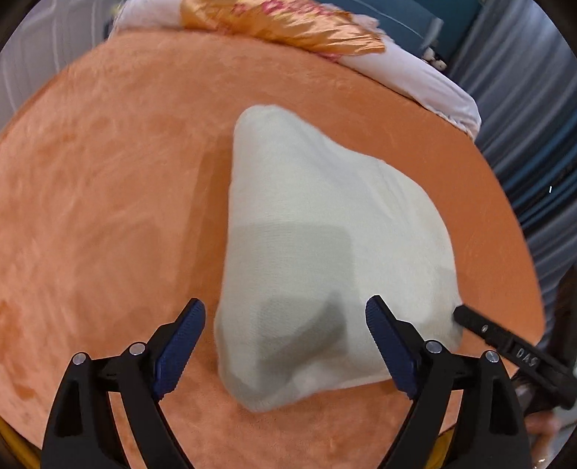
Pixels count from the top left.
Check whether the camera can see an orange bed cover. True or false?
true
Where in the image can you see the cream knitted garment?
(322, 221)
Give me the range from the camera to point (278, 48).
That's 54.4 cm.
